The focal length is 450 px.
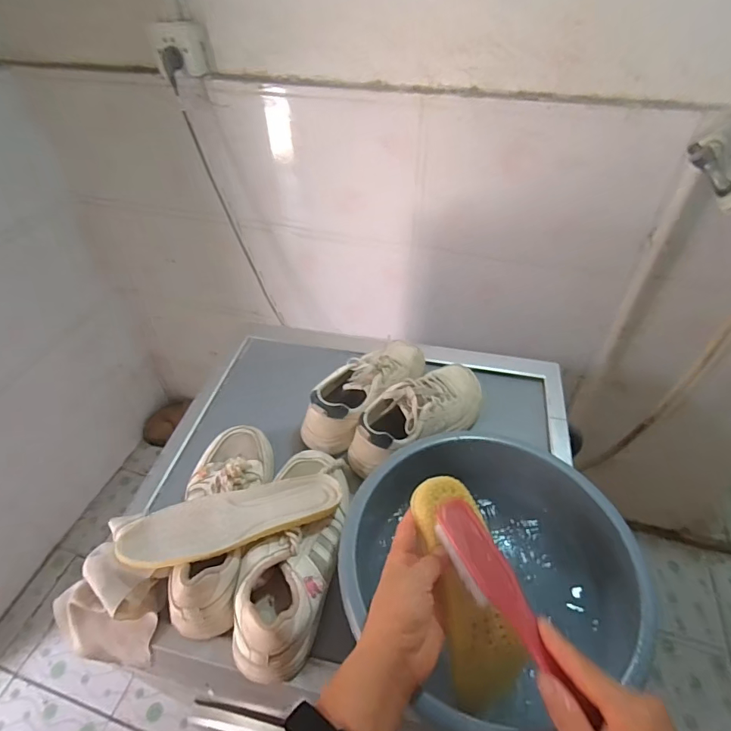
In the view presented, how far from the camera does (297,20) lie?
816mm

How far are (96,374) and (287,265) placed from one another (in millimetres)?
798

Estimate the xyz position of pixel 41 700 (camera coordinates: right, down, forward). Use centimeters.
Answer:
(-80.6, 83.2, 111.0)

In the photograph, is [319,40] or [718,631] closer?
[319,40]

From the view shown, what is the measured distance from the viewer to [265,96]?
90.6cm

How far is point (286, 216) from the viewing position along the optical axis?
3.516ft

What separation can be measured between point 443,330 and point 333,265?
0.317m

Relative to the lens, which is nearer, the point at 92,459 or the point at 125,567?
the point at 125,567

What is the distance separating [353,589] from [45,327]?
126.7cm

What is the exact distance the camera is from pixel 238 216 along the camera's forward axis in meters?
1.074

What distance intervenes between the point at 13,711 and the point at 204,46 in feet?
5.202

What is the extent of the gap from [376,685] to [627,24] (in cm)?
91.7

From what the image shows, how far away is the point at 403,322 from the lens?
1119mm

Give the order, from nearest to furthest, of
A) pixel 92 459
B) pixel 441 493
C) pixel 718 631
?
1. pixel 441 493
2. pixel 718 631
3. pixel 92 459

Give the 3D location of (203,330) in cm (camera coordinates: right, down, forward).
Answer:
(-48.4, -10.5, 133.8)

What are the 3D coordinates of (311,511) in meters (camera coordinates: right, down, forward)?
(-0.063, 0.170, 0.519)

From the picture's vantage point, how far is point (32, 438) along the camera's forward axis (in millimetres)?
1350

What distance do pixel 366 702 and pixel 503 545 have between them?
0.910 feet

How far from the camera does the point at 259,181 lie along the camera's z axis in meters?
1.051

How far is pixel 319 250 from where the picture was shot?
1100mm

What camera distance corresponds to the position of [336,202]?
3.338 feet

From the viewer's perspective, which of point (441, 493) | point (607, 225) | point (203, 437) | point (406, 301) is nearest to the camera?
point (441, 493)

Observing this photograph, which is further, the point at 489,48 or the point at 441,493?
the point at 489,48
